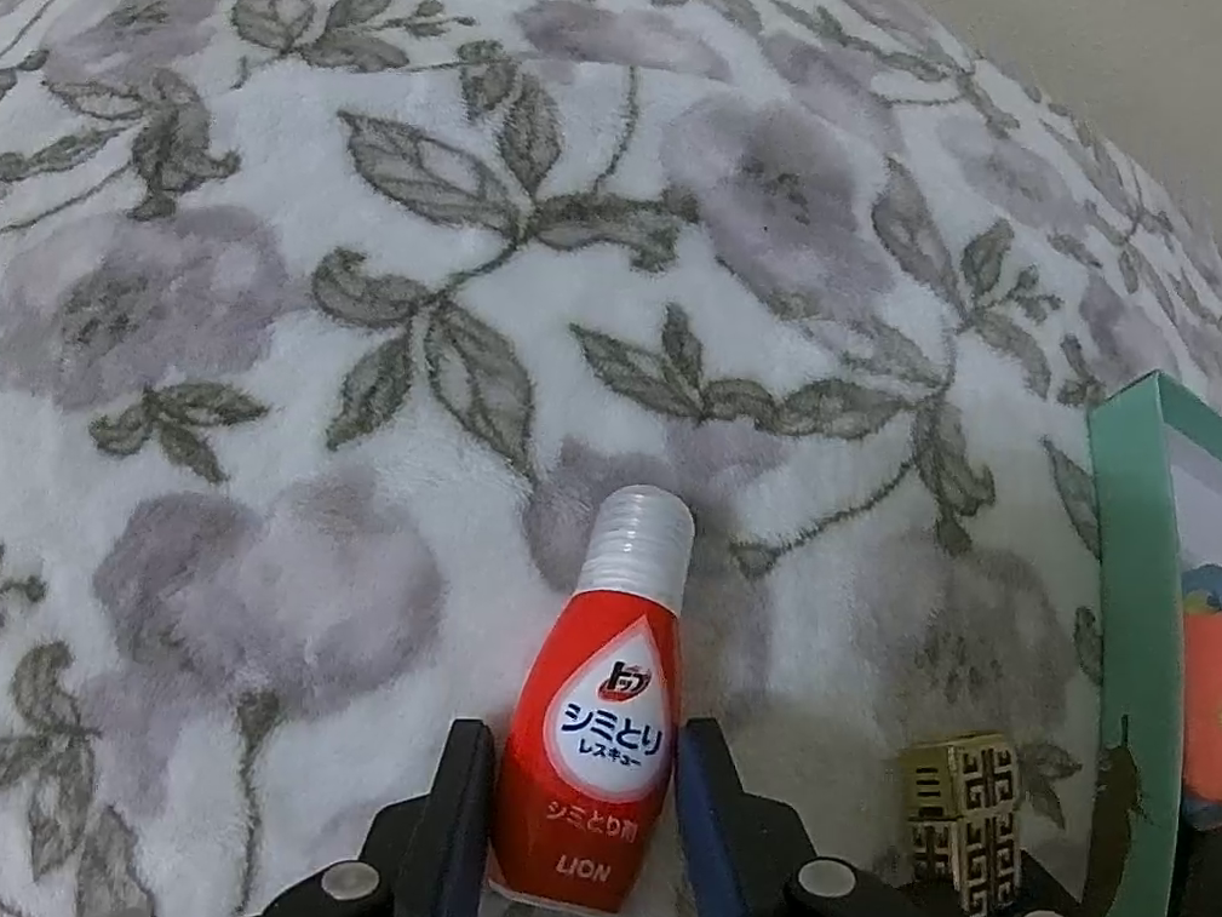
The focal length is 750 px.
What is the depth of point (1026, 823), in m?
0.15
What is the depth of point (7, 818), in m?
0.10
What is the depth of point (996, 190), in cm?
21.9
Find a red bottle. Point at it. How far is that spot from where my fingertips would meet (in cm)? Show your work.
Where the fingertips would meet: pixel (575, 746), depth: about 13.1 cm
Red bottle: pixel (590, 744), depth: about 11.3 cm
Forward = object depth - fingertip depth = 11.3 - 13.1 = -1.8 cm
Right of the fingertips: about 0.2 cm
Down from the fingertips: about -0.5 cm
Distance = sqrt(forward^2 + right^2 + down^2) = sqrt((-1.8)^2 + 0.2^2 + (-0.5)^2) = 1.9 cm
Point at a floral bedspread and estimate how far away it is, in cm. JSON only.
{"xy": [159, 285], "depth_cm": 13.9}
